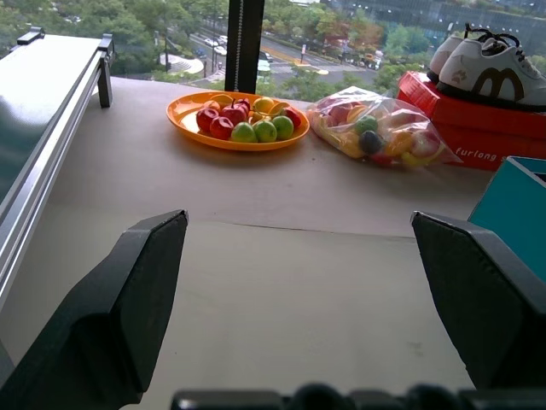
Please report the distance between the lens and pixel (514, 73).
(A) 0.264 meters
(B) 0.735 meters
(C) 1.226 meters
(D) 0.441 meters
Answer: D
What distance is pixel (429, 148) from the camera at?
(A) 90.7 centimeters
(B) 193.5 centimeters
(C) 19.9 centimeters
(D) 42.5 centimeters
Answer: D
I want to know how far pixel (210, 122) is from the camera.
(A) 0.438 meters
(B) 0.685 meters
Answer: A
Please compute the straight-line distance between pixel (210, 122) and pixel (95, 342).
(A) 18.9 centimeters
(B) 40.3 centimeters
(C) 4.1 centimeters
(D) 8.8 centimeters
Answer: B
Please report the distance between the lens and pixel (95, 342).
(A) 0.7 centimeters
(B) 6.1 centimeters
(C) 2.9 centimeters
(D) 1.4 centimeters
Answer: B
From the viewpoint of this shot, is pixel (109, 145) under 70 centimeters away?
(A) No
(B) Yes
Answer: B
